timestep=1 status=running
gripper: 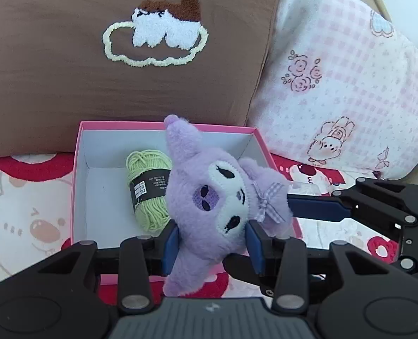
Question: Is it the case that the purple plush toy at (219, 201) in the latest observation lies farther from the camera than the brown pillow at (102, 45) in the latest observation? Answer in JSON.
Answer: {"answer": false}

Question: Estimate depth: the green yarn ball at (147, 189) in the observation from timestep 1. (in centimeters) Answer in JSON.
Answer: {"answer_cm": 35.7}

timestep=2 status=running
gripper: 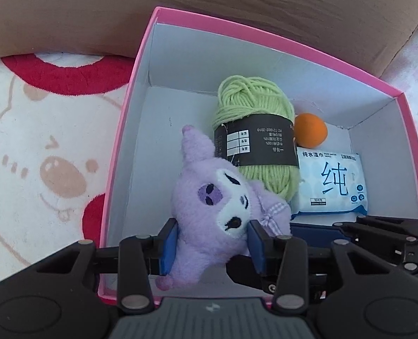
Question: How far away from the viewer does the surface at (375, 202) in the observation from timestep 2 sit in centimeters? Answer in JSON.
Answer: {"answer_cm": 27.5}

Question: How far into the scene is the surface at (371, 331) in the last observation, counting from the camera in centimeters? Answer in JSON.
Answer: {"answer_cm": 4.3}

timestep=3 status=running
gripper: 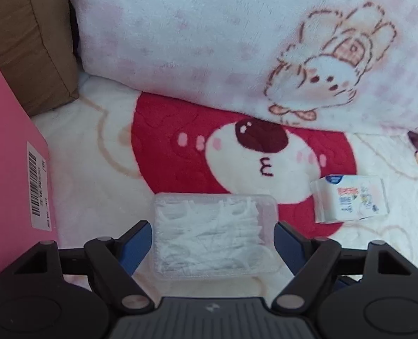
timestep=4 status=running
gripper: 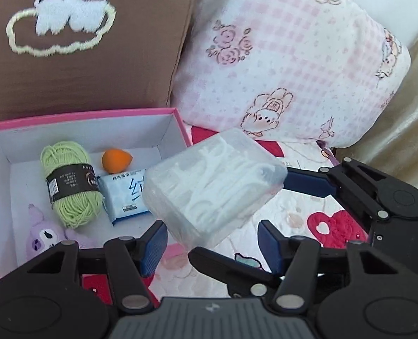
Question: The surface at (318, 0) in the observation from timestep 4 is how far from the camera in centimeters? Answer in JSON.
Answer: {"answer_cm": 36.2}

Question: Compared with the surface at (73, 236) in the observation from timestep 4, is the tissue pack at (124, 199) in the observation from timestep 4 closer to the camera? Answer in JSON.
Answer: {"answer": false}

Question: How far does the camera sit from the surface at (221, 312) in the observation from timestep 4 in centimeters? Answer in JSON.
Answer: {"answer_cm": 5.5}

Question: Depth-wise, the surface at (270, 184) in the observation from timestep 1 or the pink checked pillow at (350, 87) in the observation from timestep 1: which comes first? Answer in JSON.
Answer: {"answer": "surface at (270, 184) in the observation from timestep 1"}

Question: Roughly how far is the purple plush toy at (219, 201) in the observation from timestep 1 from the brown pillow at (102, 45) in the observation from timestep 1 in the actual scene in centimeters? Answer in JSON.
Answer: {"answer_cm": 31.6}

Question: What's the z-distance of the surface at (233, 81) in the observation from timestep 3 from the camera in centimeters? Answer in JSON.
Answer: {"answer_cm": 19.4}

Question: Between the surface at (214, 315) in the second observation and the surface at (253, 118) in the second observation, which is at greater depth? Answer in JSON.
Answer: {"answer": "surface at (253, 118) in the second observation"}

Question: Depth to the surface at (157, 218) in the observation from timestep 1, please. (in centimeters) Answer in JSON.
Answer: {"answer_cm": 34.8}

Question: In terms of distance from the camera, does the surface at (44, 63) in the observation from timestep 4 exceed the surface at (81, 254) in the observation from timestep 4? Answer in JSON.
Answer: {"answer": true}

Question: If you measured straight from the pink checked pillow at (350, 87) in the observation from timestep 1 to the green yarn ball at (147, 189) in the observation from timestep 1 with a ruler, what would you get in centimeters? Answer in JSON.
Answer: {"answer_cm": 43.7}

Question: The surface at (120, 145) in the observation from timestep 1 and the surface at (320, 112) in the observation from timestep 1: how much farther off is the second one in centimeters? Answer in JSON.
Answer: {"answer_cm": 10.1}

